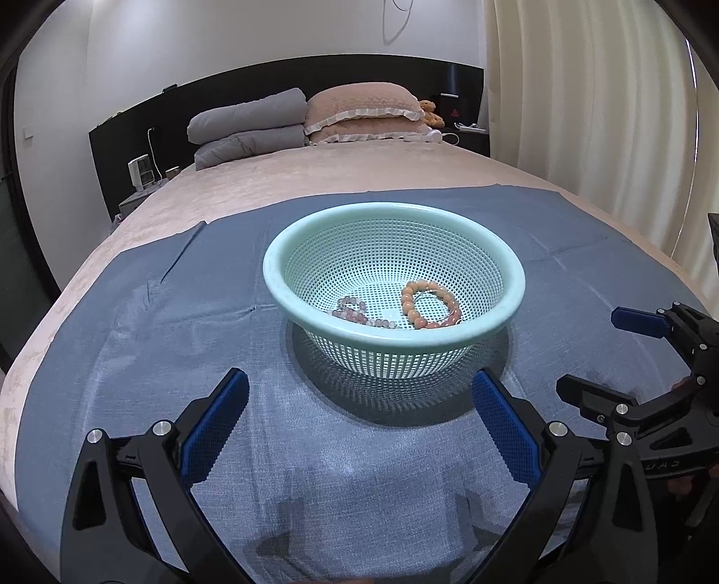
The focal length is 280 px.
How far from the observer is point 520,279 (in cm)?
18.0

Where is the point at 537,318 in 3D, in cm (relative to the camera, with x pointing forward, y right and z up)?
(24.8, 18.7, -2.7)

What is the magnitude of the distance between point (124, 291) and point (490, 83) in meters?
1.991

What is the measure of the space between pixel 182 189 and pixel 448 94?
1.783 metres

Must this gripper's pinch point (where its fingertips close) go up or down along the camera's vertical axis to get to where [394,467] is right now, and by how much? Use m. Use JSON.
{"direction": "down", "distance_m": 0.080}

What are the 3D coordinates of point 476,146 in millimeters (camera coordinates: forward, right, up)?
(1548, 783, 967)

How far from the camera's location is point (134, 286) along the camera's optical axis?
0.328 m

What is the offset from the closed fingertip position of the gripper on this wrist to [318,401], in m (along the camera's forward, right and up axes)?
(0.065, -0.030, -0.047)

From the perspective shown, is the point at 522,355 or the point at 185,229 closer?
the point at 522,355

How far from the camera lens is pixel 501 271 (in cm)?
20.9

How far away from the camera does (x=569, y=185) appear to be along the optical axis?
3.316 ft

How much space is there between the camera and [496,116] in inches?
52.17

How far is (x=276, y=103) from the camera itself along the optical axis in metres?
1.109

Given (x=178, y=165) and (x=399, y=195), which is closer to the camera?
(x=399, y=195)

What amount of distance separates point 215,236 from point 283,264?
295 millimetres

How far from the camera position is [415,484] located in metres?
0.145

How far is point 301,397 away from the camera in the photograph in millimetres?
198

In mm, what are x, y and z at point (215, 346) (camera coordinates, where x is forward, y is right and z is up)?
(238, -137, -52)

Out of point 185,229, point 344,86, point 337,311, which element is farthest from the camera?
point 344,86

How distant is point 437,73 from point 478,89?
1.188 ft

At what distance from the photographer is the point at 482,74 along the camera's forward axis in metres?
1.465

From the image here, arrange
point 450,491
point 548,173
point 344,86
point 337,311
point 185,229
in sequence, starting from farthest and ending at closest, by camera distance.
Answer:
1. point 344,86
2. point 548,173
3. point 185,229
4. point 337,311
5. point 450,491

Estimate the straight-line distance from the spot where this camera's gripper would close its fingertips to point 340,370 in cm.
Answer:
9.1

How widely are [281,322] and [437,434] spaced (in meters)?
0.174

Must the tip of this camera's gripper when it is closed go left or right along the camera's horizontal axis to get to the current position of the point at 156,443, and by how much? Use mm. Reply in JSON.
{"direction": "left", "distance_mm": 57}

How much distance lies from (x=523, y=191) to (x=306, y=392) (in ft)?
2.239

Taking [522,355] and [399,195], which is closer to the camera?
[522,355]
